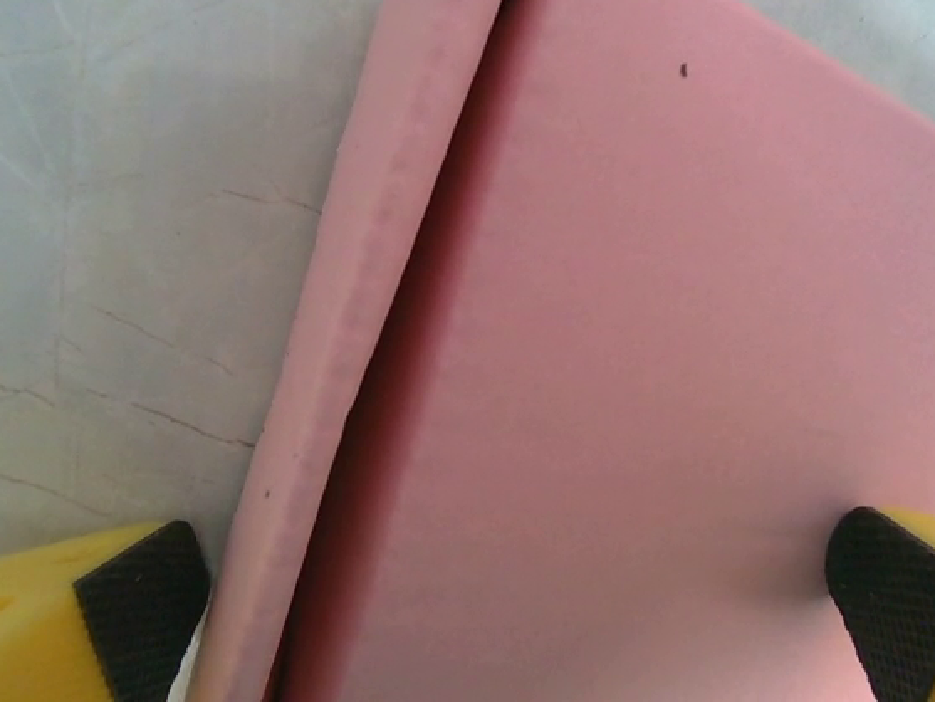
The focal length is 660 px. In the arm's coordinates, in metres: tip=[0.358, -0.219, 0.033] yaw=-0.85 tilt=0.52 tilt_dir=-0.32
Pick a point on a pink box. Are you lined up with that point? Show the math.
Pink box: pixel (682, 299)
Going straight down, the gripper lands at: (513, 550)
Error right in the image ~ 0.012 m
Error up in the image ~ 0.038 m
Image right, in the arm's axes = (cos(yaw), sin(yaw)) = (cos(-0.85), sin(-0.85)) = (0.660, -0.751)
Image up, in the arm's axes = (-sin(yaw), cos(yaw)) = (0.751, 0.660)
Move = error right * image right + error up * image up = 0.012 * (0.660, -0.751) + 0.038 * (0.751, 0.660) = (0.036, 0.016) m
Target = tip + move = (0.358, -0.219) + (0.036, 0.016) = (0.394, -0.203) m
Distance to move = sqrt(0.036**2 + 0.016**2) = 0.039 m
Lined up (within 0.02 m)? 0.039 >= 0.02, so no
